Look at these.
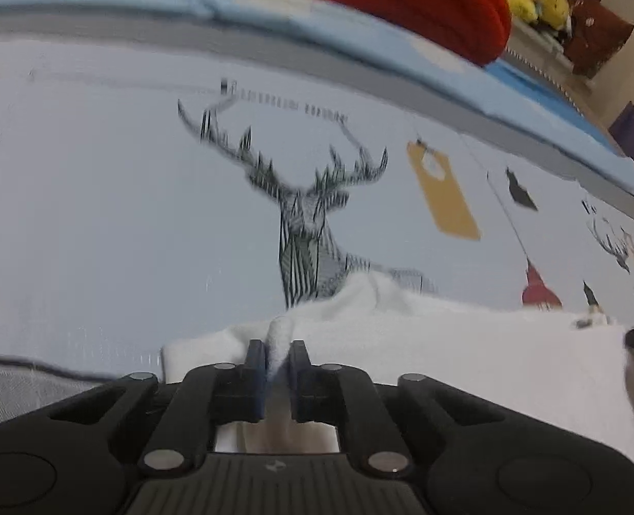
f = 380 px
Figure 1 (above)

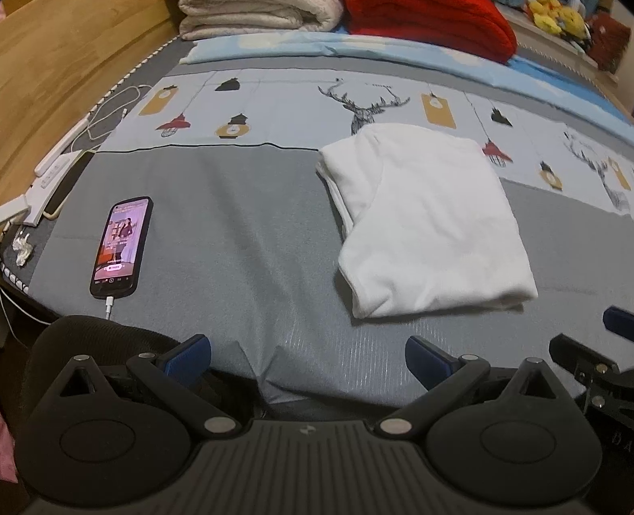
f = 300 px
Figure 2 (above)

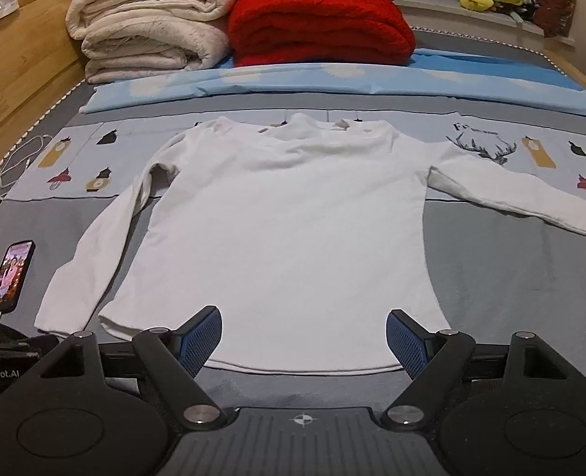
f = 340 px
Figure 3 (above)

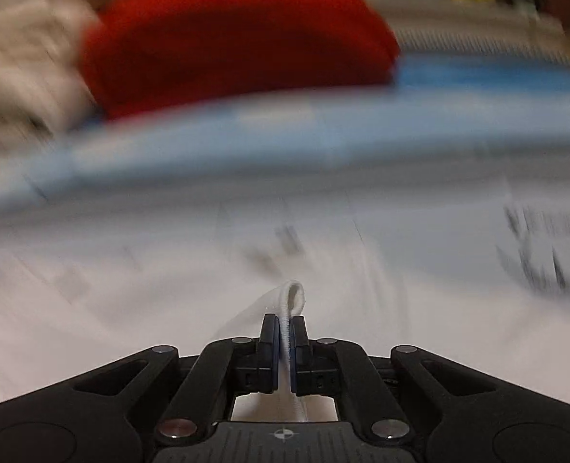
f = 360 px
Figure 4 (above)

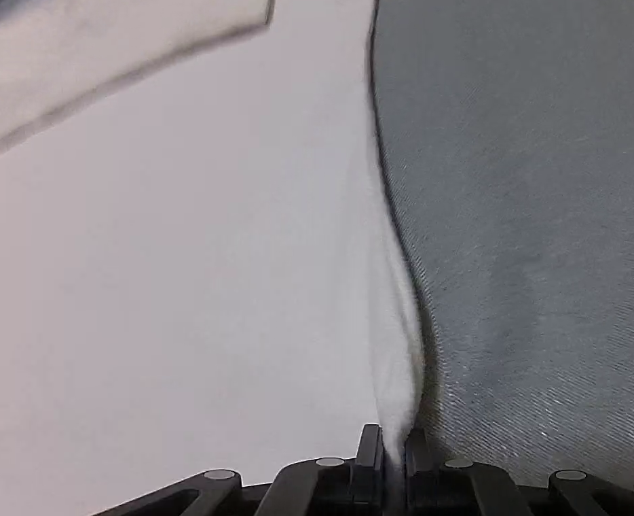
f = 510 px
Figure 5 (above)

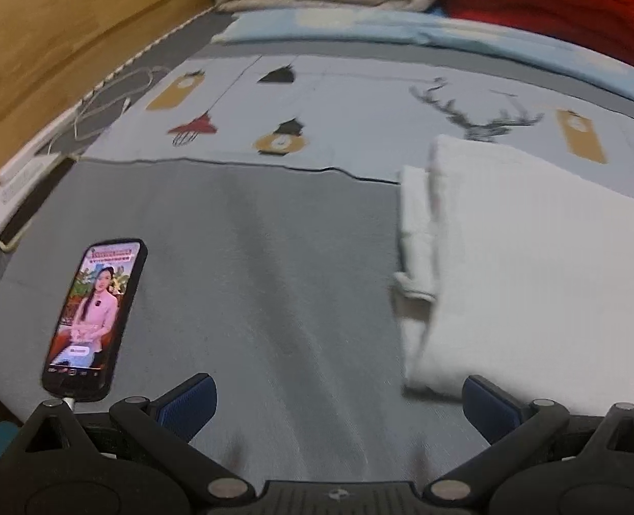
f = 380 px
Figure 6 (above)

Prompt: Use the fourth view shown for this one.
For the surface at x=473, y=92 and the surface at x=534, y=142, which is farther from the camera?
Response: the surface at x=473, y=92

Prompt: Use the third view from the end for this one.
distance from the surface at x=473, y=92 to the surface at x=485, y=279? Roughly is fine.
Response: approximately 45 cm

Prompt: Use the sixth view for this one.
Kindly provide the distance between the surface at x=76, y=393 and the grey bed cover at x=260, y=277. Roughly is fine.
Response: approximately 19 cm

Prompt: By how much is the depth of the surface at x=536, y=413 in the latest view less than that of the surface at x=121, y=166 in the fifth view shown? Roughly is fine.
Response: 21 cm

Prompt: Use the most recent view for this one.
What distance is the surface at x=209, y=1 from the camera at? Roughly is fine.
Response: approximately 85 cm

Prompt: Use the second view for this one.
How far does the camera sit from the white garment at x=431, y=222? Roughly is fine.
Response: approximately 33 cm

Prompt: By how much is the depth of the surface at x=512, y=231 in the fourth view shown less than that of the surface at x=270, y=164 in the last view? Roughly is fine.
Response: 7 cm

